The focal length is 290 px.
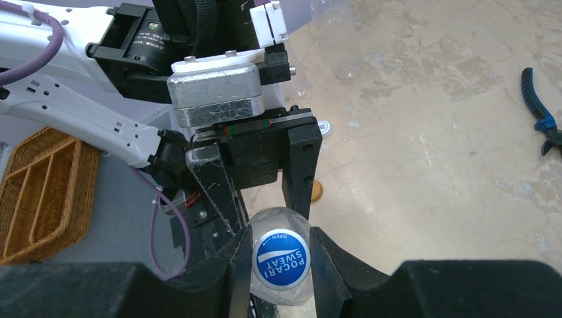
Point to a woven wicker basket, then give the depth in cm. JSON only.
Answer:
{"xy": [46, 192], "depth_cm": 71.7}

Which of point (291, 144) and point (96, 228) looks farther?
point (96, 228)

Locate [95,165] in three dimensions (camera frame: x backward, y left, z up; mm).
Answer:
(-753, 502, -9)

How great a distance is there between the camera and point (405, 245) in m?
0.410

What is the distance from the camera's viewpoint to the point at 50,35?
0.250 m

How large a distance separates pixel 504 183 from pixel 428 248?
13.8cm

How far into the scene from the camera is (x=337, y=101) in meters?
0.562

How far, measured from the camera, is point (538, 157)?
1.282 feet

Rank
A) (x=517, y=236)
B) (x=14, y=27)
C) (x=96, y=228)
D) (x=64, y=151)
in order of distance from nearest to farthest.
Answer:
(x=14, y=27) < (x=517, y=236) < (x=96, y=228) < (x=64, y=151)

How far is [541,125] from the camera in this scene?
39.2 cm

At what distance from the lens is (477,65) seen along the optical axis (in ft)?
1.581

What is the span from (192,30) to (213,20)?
0.032 m

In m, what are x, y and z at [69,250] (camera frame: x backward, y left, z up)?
(-0.673, 0.512, -0.208)

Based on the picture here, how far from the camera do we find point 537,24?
18.58 inches

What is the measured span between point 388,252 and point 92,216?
2.230ft

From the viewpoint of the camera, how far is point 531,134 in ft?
1.331

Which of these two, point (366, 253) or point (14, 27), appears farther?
point (366, 253)

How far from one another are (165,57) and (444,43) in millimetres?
505
